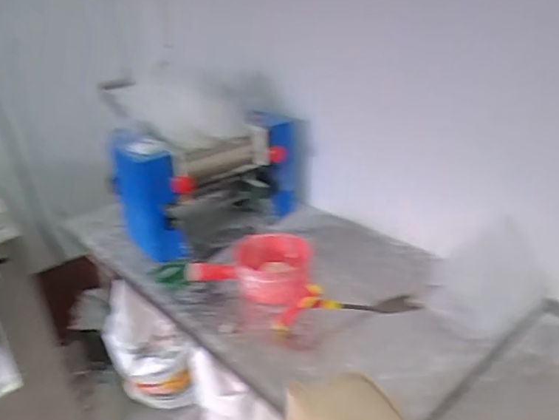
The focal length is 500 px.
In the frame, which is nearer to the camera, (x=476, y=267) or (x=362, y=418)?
(x=362, y=418)

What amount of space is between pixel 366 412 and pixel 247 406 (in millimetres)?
884

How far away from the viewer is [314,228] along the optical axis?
1.388m

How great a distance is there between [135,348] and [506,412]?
946mm

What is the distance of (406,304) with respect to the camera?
3.545ft

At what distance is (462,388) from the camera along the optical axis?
881 millimetres

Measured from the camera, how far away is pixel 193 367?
1.345m

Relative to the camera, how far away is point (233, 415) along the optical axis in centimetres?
120.4

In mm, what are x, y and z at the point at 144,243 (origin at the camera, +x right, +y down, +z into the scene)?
(-347, 86, 1262)

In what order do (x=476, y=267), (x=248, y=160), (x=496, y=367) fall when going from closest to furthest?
1. (x=496, y=367)
2. (x=476, y=267)
3. (x=248, y=160)

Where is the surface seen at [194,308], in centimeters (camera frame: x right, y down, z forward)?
(-18.8, 21.7, 108.7)

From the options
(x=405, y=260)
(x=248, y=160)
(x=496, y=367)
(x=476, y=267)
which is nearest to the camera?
(x=496, y=367)

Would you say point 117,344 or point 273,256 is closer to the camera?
point 273,256

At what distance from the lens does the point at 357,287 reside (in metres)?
1.120

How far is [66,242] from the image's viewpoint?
72.59 inches

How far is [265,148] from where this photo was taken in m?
1.326

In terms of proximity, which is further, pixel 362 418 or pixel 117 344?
pixel 117 344

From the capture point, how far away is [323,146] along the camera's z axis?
1.332 meters

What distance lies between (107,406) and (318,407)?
5.400ft

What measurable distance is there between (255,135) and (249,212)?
246mm

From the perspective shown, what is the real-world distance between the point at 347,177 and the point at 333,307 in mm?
481

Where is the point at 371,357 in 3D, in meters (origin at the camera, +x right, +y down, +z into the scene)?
(0.168, 0.271, 0.922)

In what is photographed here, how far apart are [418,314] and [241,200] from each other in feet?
2.005
